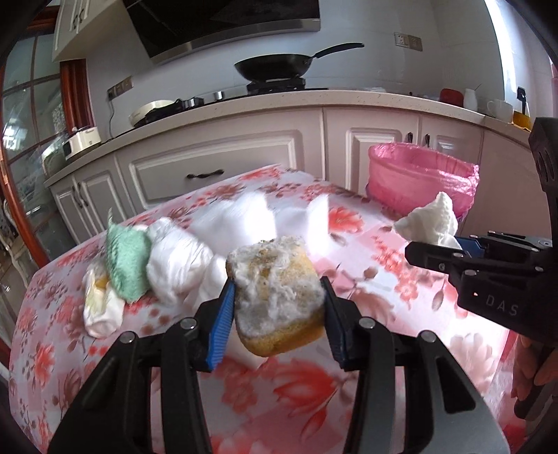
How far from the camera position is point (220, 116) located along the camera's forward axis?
50.5 cm

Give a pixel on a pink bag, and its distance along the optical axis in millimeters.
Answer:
[418, 178], 280 millimeters

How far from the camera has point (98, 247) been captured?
0.339 meters

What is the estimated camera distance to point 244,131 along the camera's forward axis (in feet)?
1.811

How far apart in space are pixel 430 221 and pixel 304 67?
75.3cm

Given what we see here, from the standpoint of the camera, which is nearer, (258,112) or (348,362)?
(348,362)

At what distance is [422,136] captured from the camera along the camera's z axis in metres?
0.495

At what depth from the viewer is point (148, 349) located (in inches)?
2.47

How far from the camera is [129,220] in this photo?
41.7 cm

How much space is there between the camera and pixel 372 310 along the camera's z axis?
0.613 feet

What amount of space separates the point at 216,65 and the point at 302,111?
0.767 meters

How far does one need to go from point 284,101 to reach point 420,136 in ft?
1.359

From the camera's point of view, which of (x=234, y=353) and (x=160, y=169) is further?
(x=160, y=169)

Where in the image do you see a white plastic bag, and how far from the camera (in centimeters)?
(178, 258), 20.2 centimeters

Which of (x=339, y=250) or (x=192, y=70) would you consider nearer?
(x=339, y=250)

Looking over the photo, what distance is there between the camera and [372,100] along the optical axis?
44.2cm

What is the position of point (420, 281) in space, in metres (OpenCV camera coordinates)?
(0.164, 0.060, 0.203)

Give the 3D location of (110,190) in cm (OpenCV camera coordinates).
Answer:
(-70.6, -16.5, 69.5)

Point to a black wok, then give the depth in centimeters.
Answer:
(275, 66), 58.4 centimeters

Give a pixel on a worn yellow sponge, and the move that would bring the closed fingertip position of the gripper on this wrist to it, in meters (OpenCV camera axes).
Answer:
[279, 297], offset (0.001, -0.001, -0.026)

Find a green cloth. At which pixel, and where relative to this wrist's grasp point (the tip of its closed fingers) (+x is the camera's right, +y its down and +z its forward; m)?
(127, 258), offset (-0.181, 0.000, 0.082)

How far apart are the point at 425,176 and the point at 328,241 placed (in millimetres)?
191

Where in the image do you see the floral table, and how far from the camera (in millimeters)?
[407,308], 179 millimeters
